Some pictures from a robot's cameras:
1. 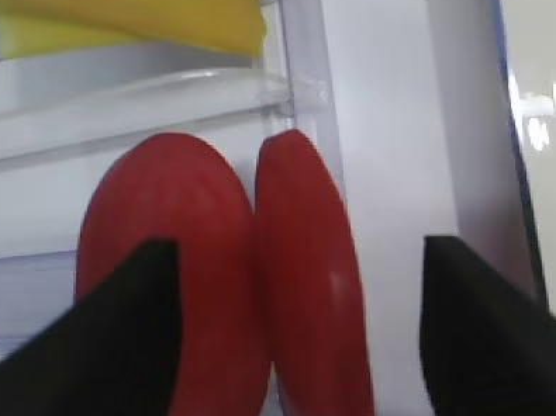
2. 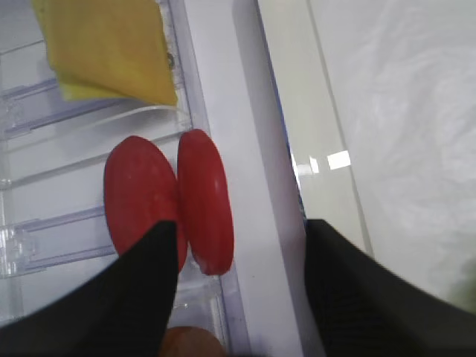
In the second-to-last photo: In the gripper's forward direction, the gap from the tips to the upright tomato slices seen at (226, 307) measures 51 mm.
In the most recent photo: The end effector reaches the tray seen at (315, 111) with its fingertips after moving 50 mm to the right, 14 mm up and 128 mm forward.
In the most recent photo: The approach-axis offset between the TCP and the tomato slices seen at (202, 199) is 60 mm.
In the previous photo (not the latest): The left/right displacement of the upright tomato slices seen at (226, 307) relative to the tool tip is 19 mm to the left.
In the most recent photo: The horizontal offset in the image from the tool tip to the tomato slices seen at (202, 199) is 19 mm to the left.
